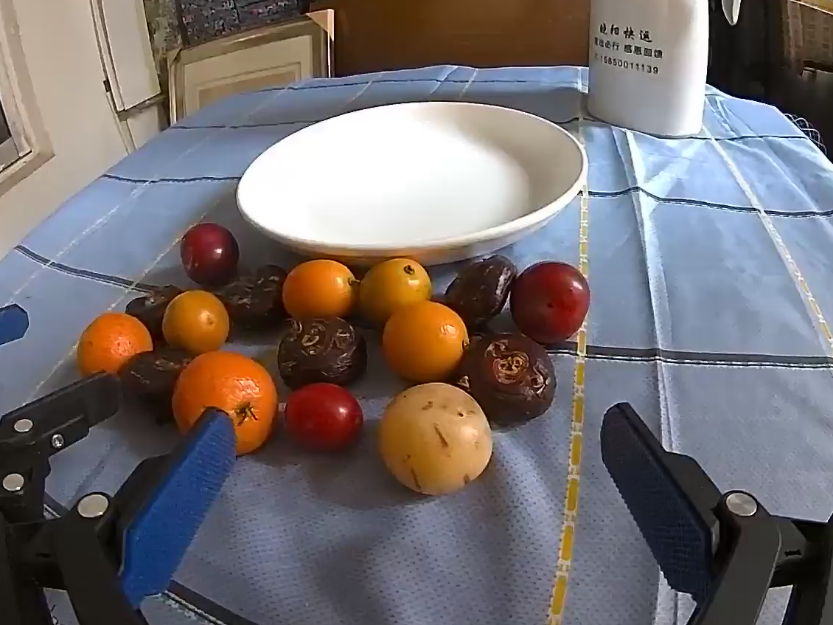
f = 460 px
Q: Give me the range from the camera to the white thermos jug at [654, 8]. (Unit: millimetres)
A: 348 mm
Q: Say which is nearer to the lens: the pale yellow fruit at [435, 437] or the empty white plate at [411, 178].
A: The pale yellow fruit
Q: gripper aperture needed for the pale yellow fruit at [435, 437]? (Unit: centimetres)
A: 4 cm
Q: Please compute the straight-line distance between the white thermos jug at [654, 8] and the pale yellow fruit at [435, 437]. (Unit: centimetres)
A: 44 cm
